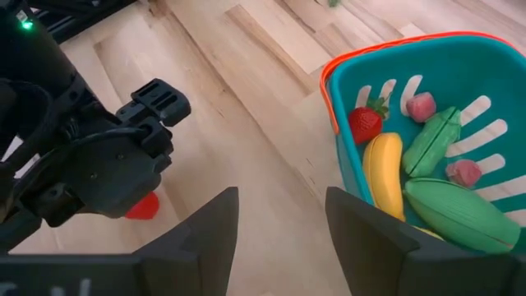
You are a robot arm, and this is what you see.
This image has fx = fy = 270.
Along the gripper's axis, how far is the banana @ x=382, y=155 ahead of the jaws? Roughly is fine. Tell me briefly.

0.15 m from the fingertips.

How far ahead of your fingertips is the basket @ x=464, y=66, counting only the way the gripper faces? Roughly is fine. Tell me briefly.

The basket: 0.16 m.

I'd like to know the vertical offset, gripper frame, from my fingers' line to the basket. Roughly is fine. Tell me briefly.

The basket is 0.04 m up.

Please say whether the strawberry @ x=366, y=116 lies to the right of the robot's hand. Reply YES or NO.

YES

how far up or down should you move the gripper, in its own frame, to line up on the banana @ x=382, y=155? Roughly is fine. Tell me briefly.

It's 0.04 m down.

